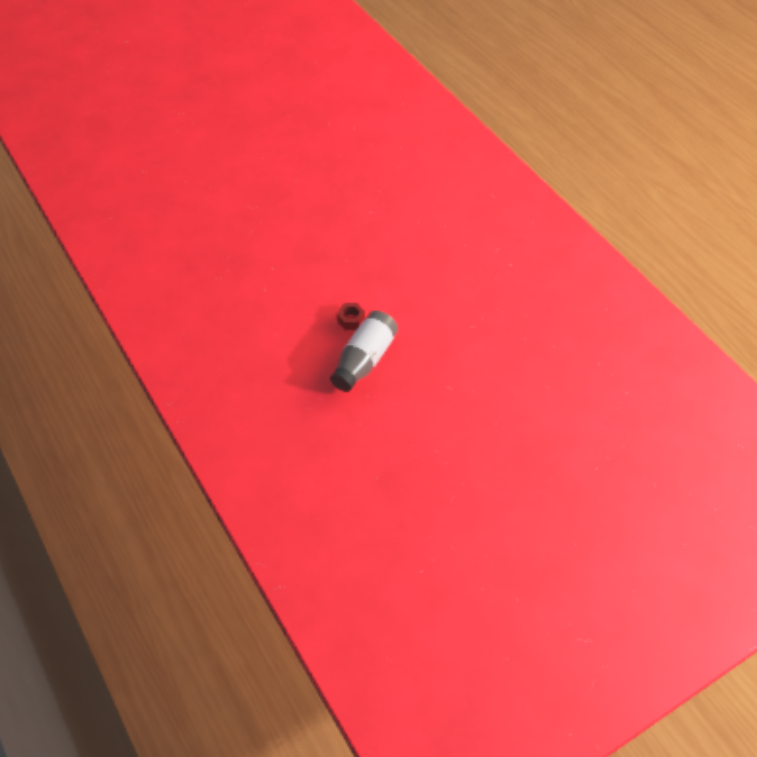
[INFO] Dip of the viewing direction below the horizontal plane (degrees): 55
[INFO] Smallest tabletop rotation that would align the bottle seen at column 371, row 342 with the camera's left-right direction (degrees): 61
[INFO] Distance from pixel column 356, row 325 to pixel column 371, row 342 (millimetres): 65
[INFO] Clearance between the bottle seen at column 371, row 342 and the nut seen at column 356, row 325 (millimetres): 8
